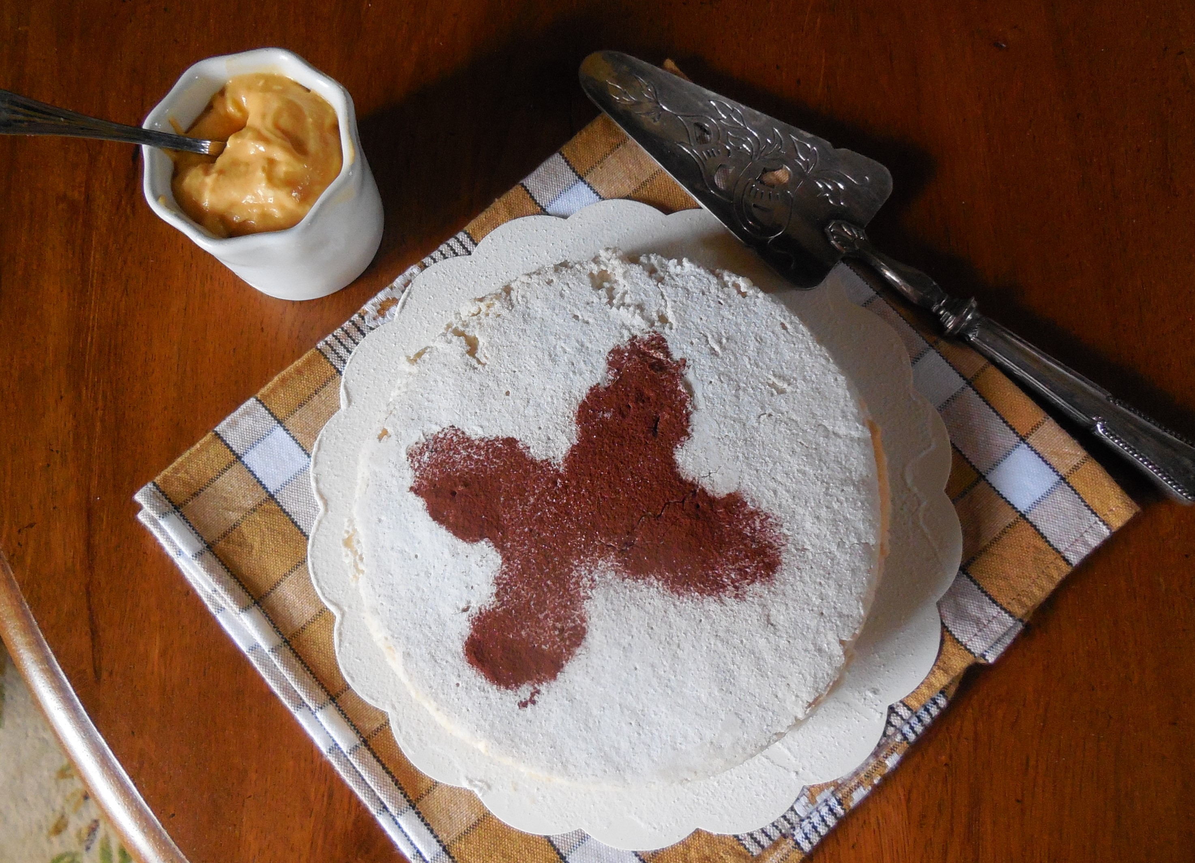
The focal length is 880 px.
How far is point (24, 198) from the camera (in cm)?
35.5
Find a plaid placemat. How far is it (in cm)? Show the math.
Position in the image: (287, 619)
Opposite edges: (179, 562), (1133, 512)
Apparent size = sqrt((1133 - 179)^2 + (562 - 512)^2) = 955 px
Actual size ≈ 35.4 cm
Distance from the camera = focal length * actual size / apparent size = 880 * 35.4 / 955 = 32.6 cm
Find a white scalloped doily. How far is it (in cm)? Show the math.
Position in the image: (882, 631)
Opposite edges: (375, 330), (882, 713)
Apparent size = sqrt((882 - 375)^2 + (713 - 330)^2) = 635 px
Actual size ≈ 22.7 cm
Distance from the camera = focal length * actual size / apparent size = 880 * 22.7 / 635 = 31.5 cm
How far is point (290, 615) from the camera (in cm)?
32.9
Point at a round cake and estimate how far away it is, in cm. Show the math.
Position in the image: (619, 522)
Opposite edges: (438, 718), (801, 327)
Apparent size = sqrt((801 - 438)^2 + (718 - 327)^2) = 534 px
Actual size ≈ 17.7 cm
Distance from the camera = focal length * actual size / apparent size = 880 * 17.7 / 534 = 29.2 cm
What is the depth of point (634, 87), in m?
0.340
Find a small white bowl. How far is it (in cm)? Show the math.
Position in the image: (327, 217)
Opposite edges: (187, 72), (347, 282)
Apparent size = sqrt((347 - 187)^2 + (282 - 72)^2) = 264 px
Actual size ≈ 9.1 cm
Distance from the camera = focal length * actual size / apparent size = 880 * 9.1 / 264 = 30.3 cm
